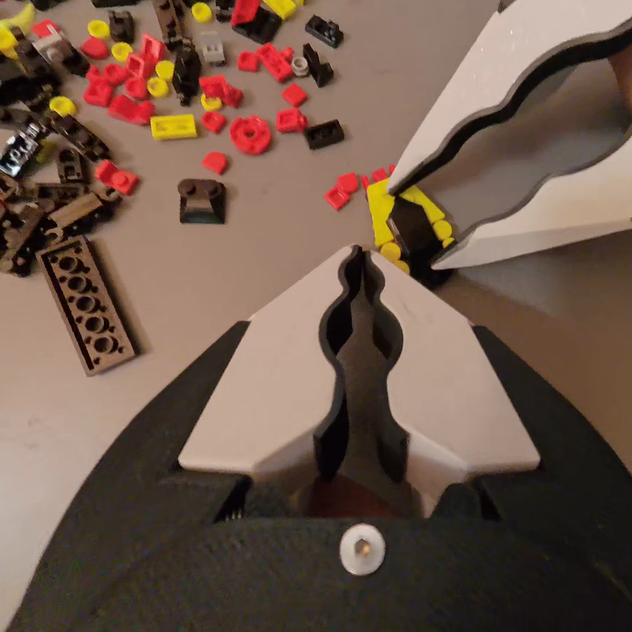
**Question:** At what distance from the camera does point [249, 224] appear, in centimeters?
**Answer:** 15.4 cm.

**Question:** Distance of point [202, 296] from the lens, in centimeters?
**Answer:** 15.0 cm.

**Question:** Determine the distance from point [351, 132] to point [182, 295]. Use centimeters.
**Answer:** 9.8 cm.

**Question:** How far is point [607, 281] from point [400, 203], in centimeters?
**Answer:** 10.1 cm.

